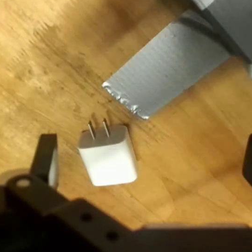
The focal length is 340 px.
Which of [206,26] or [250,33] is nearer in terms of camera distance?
[250,33]

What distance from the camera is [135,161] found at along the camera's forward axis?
0.311 meters

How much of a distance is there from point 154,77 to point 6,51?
0.384 ft

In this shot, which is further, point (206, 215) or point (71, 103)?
point (206, 215)

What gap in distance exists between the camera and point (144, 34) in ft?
0.812

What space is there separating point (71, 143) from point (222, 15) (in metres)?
0.166

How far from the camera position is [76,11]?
0.242 metres

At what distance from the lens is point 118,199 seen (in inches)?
13.40

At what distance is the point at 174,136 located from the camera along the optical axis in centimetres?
29.3

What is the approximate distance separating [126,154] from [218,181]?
96mm

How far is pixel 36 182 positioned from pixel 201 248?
0.055 meters

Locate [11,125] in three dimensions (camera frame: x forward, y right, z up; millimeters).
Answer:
(302, -104, 1)

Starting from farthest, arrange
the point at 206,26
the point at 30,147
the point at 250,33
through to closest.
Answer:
the point at 30,147
the point at 206,26
the point at 250,33

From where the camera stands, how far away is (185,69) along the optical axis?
259 mm

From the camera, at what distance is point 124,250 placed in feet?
0.247

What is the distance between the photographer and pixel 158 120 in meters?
0.286

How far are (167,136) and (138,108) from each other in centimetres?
3.6

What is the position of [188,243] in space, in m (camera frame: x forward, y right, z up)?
(0.089, 0.016, -0.030)

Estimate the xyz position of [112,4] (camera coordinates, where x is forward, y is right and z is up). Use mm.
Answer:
(238, -10, 84)

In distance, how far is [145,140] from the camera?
298 mm

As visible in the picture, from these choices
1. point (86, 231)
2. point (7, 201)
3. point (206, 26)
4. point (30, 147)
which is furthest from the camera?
point (30, 147)

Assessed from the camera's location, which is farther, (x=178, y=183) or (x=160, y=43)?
(x=178, y=183)

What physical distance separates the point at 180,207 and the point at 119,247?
27.3 centimetres
